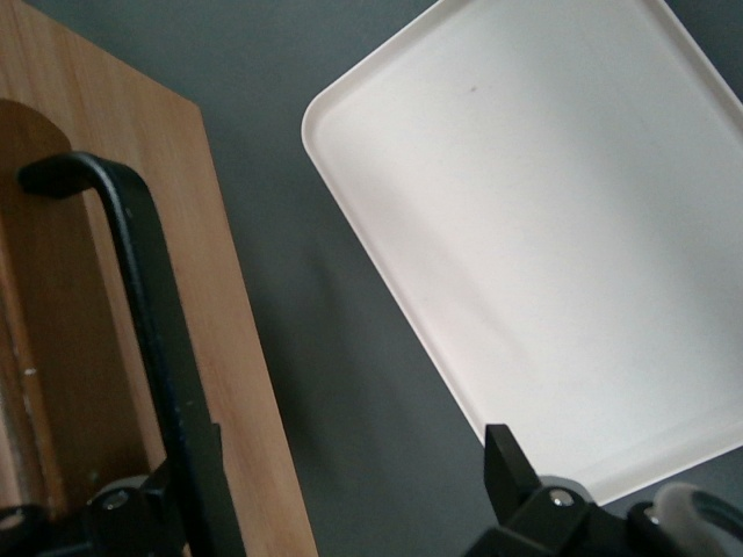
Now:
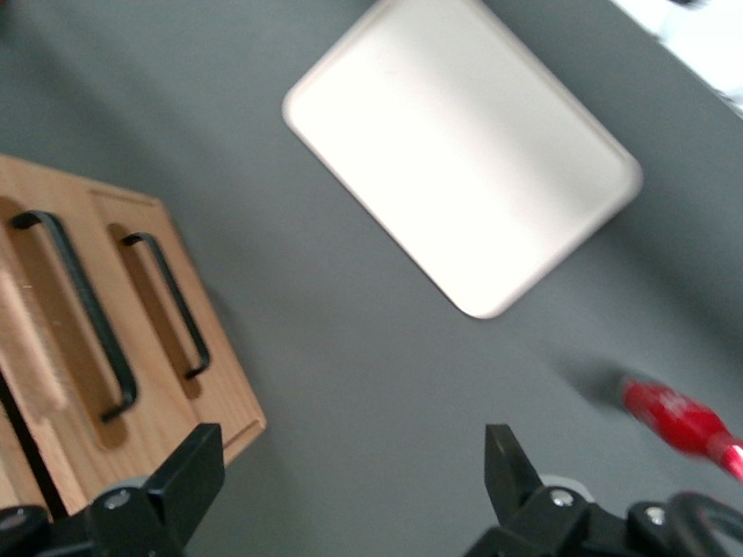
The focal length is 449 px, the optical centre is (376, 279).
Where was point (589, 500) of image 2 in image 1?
on the gripper
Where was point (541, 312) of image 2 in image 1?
hidden
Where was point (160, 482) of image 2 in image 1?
on the gripper
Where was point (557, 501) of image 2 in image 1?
on the gripper
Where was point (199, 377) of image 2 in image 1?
hidden
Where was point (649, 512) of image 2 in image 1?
on the gripper
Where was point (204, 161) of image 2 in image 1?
hidden
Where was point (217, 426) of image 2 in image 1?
on the gripper
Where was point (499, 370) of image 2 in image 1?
out of view
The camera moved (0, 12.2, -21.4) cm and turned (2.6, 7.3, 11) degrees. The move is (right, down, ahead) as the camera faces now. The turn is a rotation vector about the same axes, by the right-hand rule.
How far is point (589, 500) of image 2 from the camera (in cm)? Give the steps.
Same point in image 1: it moves with the camera, so can't triangulate
Depth ≈ 9.9 cm
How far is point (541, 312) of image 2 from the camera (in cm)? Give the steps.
Same point in image 1: hidden, so can't triangulate
Depth ≈ 55.2 cm
